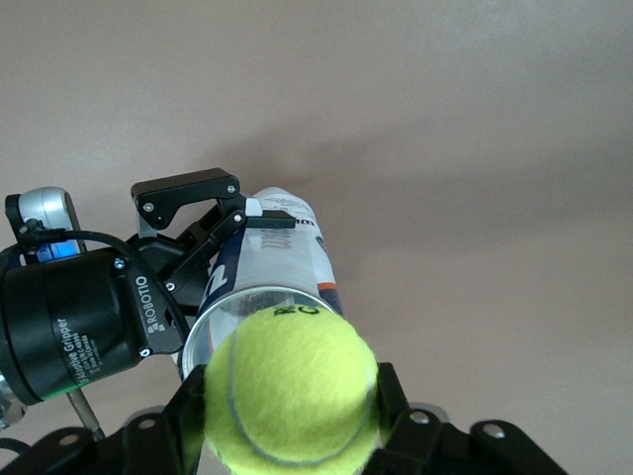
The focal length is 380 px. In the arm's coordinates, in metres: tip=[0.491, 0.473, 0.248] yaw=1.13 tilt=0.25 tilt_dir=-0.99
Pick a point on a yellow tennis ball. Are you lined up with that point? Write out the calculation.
Yellow tennis ball: pixel (292, 386)
Going straight down, the gripper lands at: (337, 218)
Gap right in the image ≈ 0.007 m (measured in the arm's xy plane; from this camera angle, the point appears left of the landing spot)
Gap up in the image ≈ 0.025 m (measured in the arm's xy plane; from this camera angle, the point appears below the landing spot)
Image right, in the arm's axes = (cos(yaw), sin(yaw)) = (cos(1.13), sin(1.13)) = (0.427, 0.904)
Image up, in the arm's axes = (-sin(yaw), cos(yaw)) = (-0.904, 0.427)
Move = gap right × image right + gap up × image up = 0.007 × (0.427, 0.904) + 0.025 × (-0.904, 0.427) = (-0.020, 0.017) m
New position = tip + move = (0.491, 0.473) + (-0.020, 0.017) = (0.471, 0.490) m
Length of the move = √((-0.020)² + 0.017²) = 0.026 m
Lined up (within 0.02 m)? 0.026 ≥ 0.02, so no
